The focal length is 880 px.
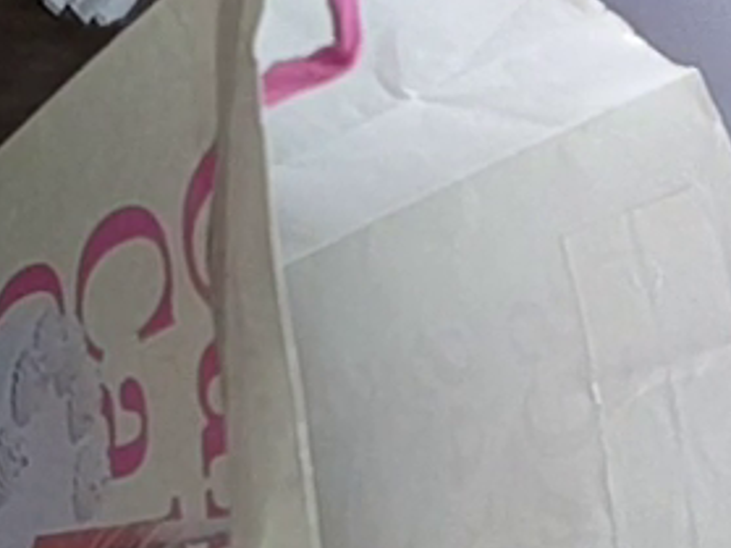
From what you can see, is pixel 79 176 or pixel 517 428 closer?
pixel 79 176

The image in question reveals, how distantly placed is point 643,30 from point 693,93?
593mm

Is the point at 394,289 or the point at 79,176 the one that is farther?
the point at 394,289

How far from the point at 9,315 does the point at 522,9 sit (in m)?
0.120

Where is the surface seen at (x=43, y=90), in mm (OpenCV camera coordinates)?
(-154, -92, 402)

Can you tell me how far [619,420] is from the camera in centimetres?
21.6

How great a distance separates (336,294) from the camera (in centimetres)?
25.5

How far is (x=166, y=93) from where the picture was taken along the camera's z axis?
0.134 meters

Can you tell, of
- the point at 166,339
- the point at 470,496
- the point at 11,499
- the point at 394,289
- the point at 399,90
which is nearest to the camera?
the point at 166,339

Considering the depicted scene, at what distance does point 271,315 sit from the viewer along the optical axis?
0.320 ft

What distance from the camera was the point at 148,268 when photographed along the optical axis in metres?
0.132

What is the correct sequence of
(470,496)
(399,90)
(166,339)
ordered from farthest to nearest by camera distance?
(470,496) > (399,90) > (166,339)

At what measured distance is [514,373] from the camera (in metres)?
0.230

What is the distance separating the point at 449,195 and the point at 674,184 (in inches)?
2.40

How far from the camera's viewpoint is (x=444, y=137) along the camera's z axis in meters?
0.215

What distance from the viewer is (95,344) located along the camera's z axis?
0.140m

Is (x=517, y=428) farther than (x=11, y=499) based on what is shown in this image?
Yes

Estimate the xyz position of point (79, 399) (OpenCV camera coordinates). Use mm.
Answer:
(-48, 21, 140)

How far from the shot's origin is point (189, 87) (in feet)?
0.425

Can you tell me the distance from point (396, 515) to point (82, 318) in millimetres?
119

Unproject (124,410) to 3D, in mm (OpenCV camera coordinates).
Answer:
(-37, 21, 130)

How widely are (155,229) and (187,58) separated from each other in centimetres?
2.7

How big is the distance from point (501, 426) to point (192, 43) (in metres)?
0.138
